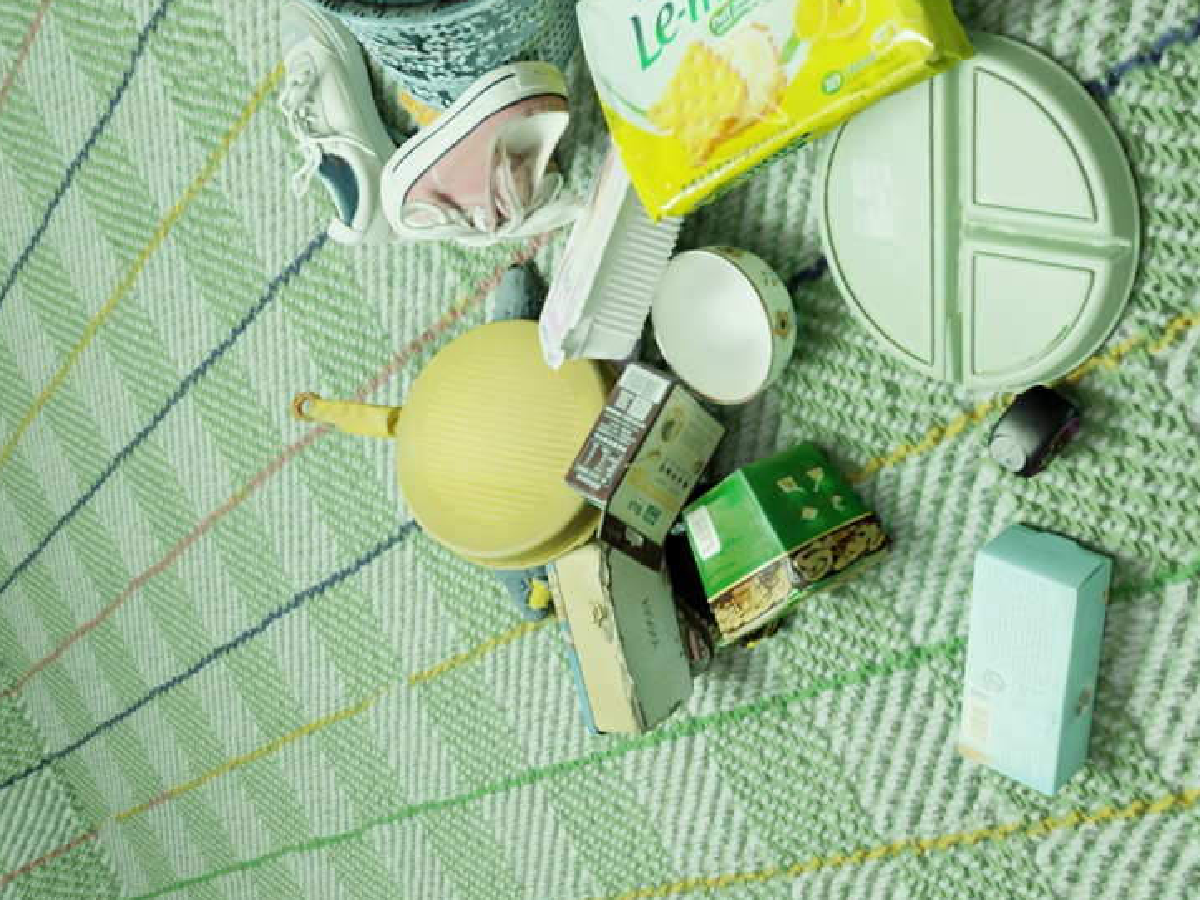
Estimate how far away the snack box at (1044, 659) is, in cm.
101.9
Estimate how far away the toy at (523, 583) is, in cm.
130.9
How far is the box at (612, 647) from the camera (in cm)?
122.3
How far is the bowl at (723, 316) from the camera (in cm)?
108.6
